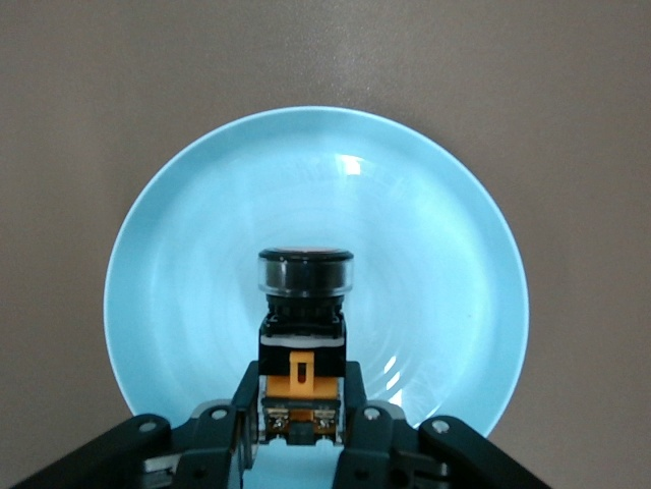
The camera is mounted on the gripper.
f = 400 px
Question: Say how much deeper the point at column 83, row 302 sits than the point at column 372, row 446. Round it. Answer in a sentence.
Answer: The point at column 83, row 302 is farther by 9 centimeters.

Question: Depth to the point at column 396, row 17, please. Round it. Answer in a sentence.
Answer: The point at column 396, row 17 sits about 17 centimeters away.

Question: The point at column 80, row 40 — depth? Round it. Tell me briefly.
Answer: Roughly 17 centimeters.

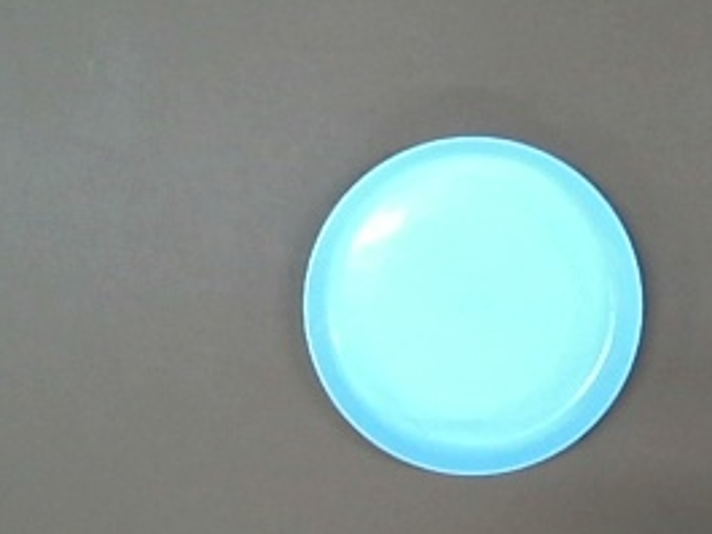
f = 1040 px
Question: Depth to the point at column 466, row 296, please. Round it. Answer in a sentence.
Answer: The point at column 466, row 296 sits about 58 centimeters away.

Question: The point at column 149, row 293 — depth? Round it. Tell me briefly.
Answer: Roughly 61 centimeters.

